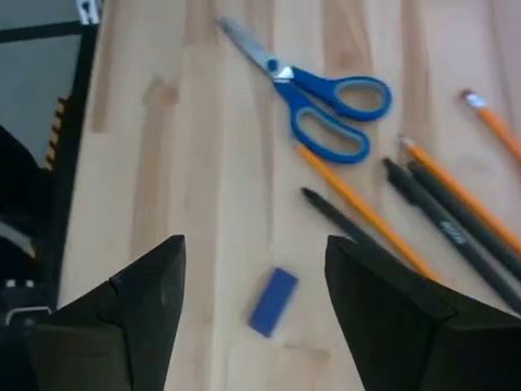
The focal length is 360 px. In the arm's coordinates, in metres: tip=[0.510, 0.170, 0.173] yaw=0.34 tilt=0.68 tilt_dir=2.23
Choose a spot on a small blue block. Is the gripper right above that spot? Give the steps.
Small blue block: pixel (272, 301)
Where the gripper would land: (297, 279)
Offset right in the picture ≈ -0.019 m
Offset up in the picture ≈ -0.015 m
Picture right, in the arm's axes = (cos(yaw), sin(yaw)) = (cos(0.34), sin(0.34)) = (0.943, 0.333)
Picture up, in the arm's axes = (-sin(yaw), cos(yaw)) = (-0.333, 0.943)
Move = offset right × picture right + offset up × picture up = -0.019 × (0.943, 0.333) + (-0.015) × (-0.333, 0.943) = (-0.013, -0.020) m
New position = tip + move = (0.510, 0.170) + (-0.013, -0.020) = (0.497, 0.150) m
Distance to move = √((-0.013)² + (-0.020)²) = 0.024 m
Lined up (within 0.02 m)? 0.024 ≥ 0.02, so no
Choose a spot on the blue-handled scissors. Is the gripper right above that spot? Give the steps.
Blue-handled scissors: pixel (310, 83)
Where the gripper would land: (297, 279)
Offset right in the picture ≈ 0.020 m
Offset up in the picture ≈ 0.163 m
Picture right, in the arm's axes = (cos(yaw), sin(yaw)) = (cos(0.34), sin(0.34)) = (0.943, 0.333)
Picture up, in the arm's axes = (-sin(yaw), cos(yaw)) = (-0.333, 0.943)
Move = offset right × picture right + offset up × picture up = 0.020 × (0.943, 0.333) + 0.163 × (-0.333, 0.943) = (-0.035, 0.160) m
New position = tip + move = (0.510, 0.170) + (-0.035, 0.160) = (0.475, 0.330) m
Distance to move = √((-0.035)² + 0.160²) = 0.164 m
Lined up (within 0.02 m)? 0.164 ≥ 0.02, so no
